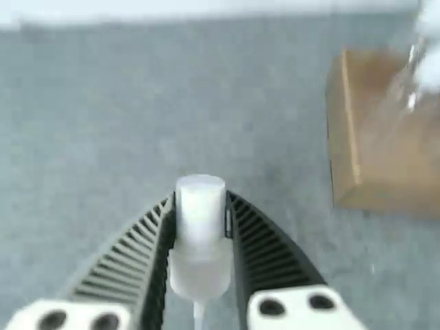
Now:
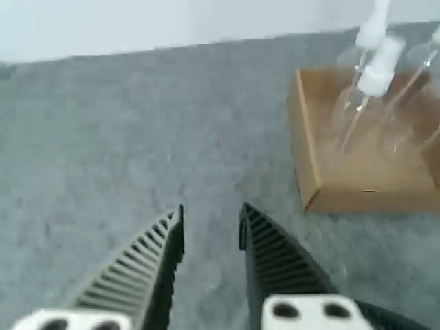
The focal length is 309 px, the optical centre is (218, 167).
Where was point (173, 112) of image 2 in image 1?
[205, 90]
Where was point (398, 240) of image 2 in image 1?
[433, 243]
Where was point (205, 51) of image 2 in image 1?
[241, 26]
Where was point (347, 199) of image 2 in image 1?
[385, 196]
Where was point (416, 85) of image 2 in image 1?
out of view
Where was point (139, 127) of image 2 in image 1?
[169, 103]
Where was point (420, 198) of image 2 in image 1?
out of view
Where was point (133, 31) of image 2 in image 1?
out of view
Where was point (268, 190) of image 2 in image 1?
[299, 179]
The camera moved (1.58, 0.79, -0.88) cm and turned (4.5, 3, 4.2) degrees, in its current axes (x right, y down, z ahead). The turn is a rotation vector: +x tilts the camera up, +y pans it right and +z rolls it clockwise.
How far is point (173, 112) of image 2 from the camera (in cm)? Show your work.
Same point in image 1: (205, 90)
Lens distortion: small
With the camera's turn undone = (205, 90) rotated by (-4.5, -3, -4.2) degrees = (184, 117)
Parallax in x = 184 - 173 = 11 px
Pixels from centre = 184 - 218 = -34 px
Depth = (focal length * move right - pixels from centre * move ahead) / parallax = (309 * 1.58 - (-34) * (-0.88)) / 11 = (488.22 - 29.92) / 11 = 458.3 / 11 = 41.7 cm
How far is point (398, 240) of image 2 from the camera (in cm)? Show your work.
Same point in image 1: (433, 243)
Lens distortion: small
With the camera's turn undone = (433, 243) rotated by (-4.5, -3, -4.2) degrees = (420, 251)
Parallax in x = 420 - 398 = 22 px
Pixels from centre = 420 - 218 = 202 px
Depth = (focal length * move right - pixels from centre * move ahead) / parallax = (309 * 1.58 - 202 * (-0.88)) / 22 = (488.22 - (-177.76)) / 22 = 665.98 / 22 = 30.3 cm
